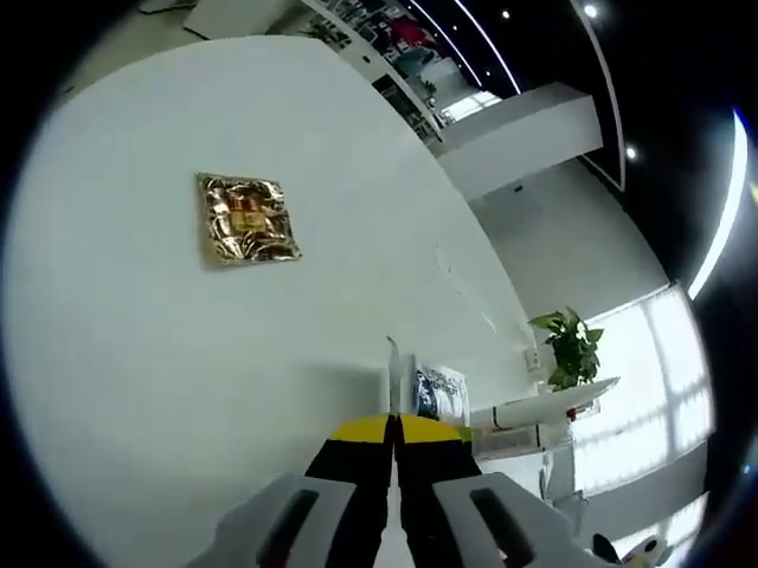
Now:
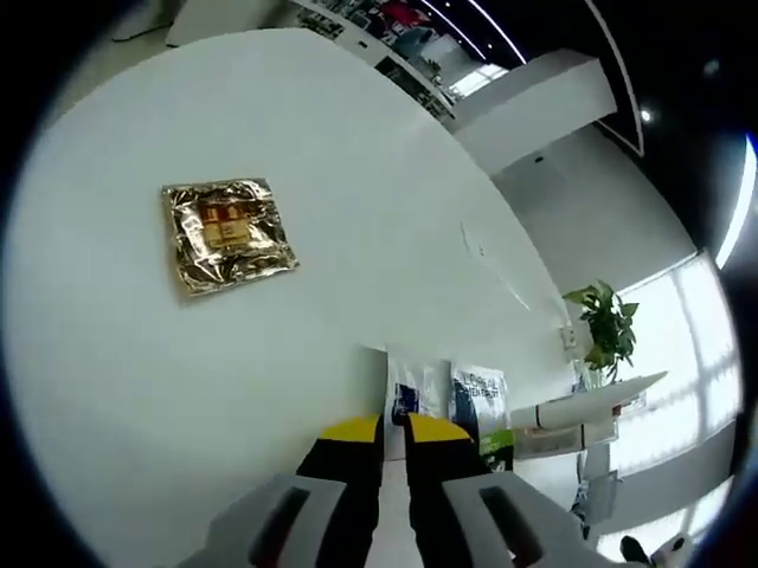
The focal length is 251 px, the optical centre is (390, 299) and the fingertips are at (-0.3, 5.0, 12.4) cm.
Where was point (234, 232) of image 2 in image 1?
[254, 221]
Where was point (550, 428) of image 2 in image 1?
[506, 428]
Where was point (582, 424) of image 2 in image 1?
[536, 424]
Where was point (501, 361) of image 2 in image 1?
[466, 368]
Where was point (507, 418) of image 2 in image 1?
[466, 416]
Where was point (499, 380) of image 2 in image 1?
[459, 381]
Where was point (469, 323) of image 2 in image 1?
[435, 329]
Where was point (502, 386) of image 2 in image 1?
[462, 387]
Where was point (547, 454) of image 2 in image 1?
[506, 454]
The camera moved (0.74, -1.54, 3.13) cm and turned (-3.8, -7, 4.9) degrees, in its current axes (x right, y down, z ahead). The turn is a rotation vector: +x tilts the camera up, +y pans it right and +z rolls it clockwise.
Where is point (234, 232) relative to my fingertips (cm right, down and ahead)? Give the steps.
Same point in image 1: (254, 221)
Lens distortion: large, but it has little effect on this depth
With the camera's turn undone = (254, 221) rotated by (3.8, 7, -4.9) degrees = (283, 218)
Shift in x = 283 - 234 = 49 px
Pixels from centre = 283 - 390 = -107 px
Depth = (focal length * move right - pixels from centre * move ahead) / shift = (251 * 0.74 - (-107) * 3.13) / 49 = (185.74 - (-334.91)) / 49 = 520.65 / 49 = 10.6 cm
Right of the camera: about -7.9 cm
Down from the camera: about -3.4 cm
Offset = (right, down, depth) - fingertips = (-7.9, -3.4, 10.6) - (-0.3, 5.0, 12.4) = (-7.6, -8.4, -1.8) cm
If I closed now, would that point be between the fingertips? no
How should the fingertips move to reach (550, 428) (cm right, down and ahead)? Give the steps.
Same point in image 1: (506, 428)
Lens distortion: too large to triangulate
Depth by eye: about 18.4 cm
Right of the camera: about 15.7 cm
Down from the camera: about 12.7 cm
Offset = (right, down, depth) - fingertips = (15.7, 12.7, 18.4) - (-0.3, 5.0, 12.4) = (16.0, 7.7, 6.0) cm
If I closed now, would that point be between the fingertips? no
